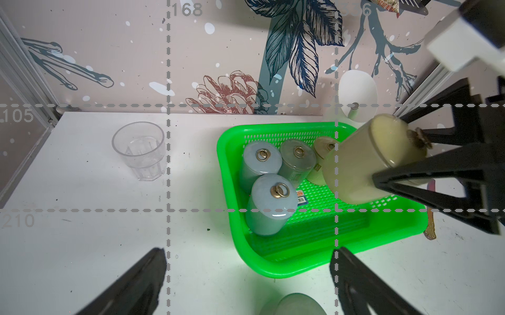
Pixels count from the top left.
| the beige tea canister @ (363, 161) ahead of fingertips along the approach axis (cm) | 9.7 |
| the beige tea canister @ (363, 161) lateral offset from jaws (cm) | right by 11.8 |
